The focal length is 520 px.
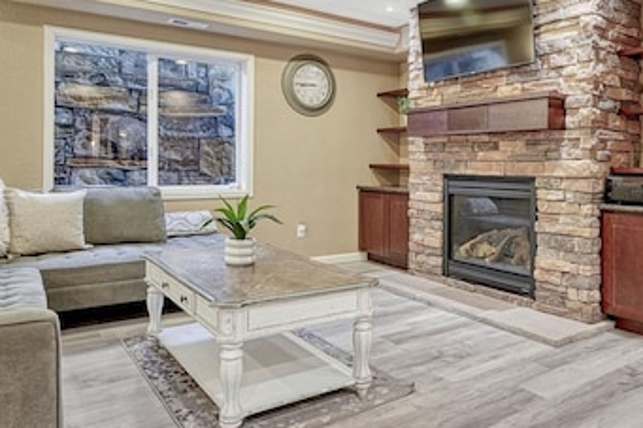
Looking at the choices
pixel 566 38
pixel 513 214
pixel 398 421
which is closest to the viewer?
pixel 398 421

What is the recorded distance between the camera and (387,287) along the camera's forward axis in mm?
4541

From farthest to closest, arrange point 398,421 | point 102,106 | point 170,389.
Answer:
point 102,106
point 170,389
point 398,421

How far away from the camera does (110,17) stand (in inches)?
174

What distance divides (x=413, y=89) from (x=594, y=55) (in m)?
1.85

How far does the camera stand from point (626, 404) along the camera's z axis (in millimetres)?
2308

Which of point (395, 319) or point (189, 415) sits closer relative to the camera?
point (189, 415)

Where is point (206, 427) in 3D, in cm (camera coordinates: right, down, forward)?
(-45, 85, 229)

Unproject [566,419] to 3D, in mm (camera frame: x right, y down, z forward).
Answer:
(1057, 869, 2207)

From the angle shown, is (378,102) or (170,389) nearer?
(170,389)

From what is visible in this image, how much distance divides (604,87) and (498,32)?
909mm

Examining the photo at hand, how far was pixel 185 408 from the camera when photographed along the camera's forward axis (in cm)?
247

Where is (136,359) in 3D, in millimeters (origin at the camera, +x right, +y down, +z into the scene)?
(-984, 773, 3092)

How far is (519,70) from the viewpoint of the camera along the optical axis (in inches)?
146

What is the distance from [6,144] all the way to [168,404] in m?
2.73

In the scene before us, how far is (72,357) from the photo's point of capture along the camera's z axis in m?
3.18

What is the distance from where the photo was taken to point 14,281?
302cm

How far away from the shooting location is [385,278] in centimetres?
489

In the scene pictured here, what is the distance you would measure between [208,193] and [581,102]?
3.34 metres

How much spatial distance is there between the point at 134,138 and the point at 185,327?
2.04 meters

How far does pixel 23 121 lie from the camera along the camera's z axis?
421 cm

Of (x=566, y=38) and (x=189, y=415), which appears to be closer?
(x=189, y=415)

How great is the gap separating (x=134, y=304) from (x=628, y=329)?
350 centimetres
